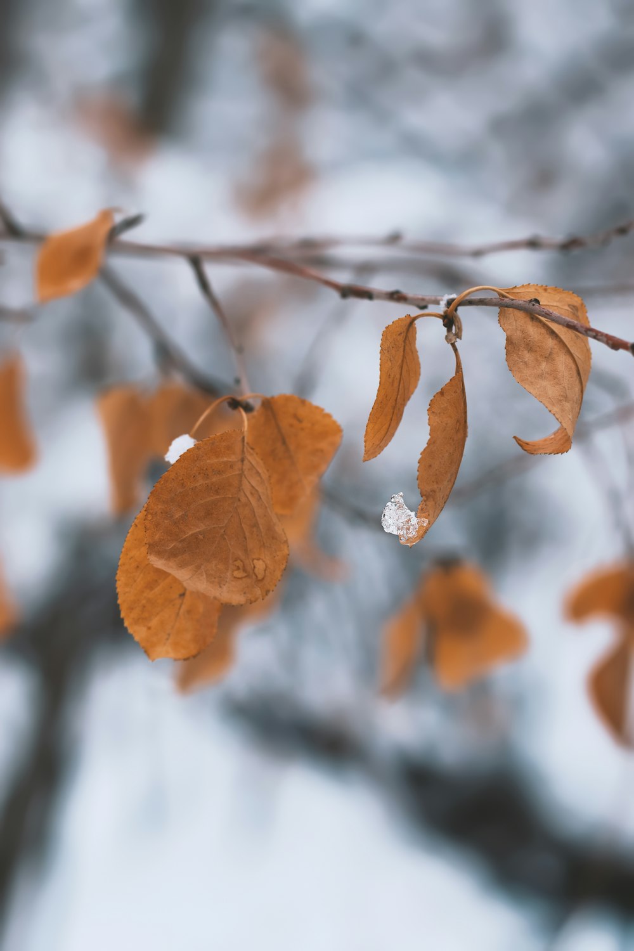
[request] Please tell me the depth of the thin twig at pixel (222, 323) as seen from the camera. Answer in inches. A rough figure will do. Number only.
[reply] 10
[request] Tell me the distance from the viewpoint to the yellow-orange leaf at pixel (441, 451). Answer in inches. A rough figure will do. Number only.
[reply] 7
